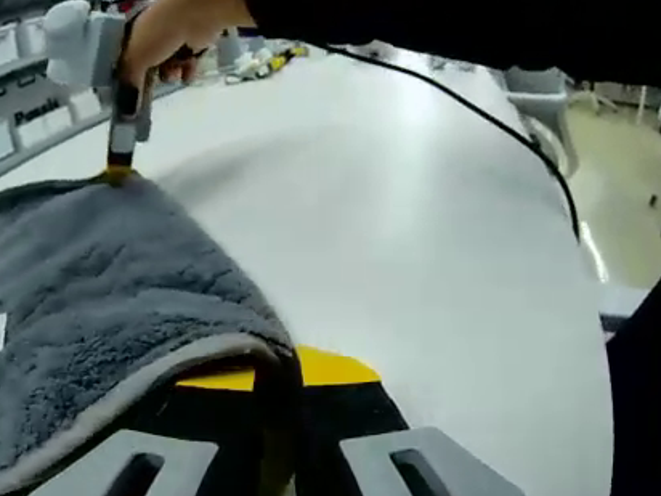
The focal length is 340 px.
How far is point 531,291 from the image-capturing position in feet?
0.452

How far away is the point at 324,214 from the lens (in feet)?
0.717

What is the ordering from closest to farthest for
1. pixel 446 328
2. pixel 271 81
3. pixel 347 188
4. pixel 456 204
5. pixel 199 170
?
pixel 446 328
pixel 456 204
pixel 347 188
pixel 199 170
pixel 271 81

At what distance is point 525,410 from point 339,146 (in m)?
0.277

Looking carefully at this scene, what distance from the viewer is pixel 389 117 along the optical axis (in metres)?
0.378

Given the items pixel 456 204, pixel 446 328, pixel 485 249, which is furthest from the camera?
pixel 456 204

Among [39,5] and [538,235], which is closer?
[538,235]

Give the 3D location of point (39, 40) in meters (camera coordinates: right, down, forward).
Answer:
(-1.759, -1.240, 1.215)

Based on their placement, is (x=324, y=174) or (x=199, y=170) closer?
(x=324, y=174)

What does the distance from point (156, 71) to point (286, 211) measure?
0.190m

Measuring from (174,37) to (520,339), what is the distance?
287 millimetres

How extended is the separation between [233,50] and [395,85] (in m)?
3.470

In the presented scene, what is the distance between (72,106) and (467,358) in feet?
9.188

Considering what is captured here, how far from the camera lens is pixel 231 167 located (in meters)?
0.313

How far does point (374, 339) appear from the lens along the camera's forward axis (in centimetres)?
13.4

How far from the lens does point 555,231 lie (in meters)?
0.166

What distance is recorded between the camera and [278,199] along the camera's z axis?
0.244m

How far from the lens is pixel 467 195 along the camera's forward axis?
21.4 cm

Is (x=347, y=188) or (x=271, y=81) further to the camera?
(x=271, y=81)

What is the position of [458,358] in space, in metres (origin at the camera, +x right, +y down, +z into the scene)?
(0.050, 0.043, 0.120)

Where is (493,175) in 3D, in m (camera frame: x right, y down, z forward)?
(0.124, -0.049, 0.231)

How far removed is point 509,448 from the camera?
85 millimetres

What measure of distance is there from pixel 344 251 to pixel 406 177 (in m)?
0.095
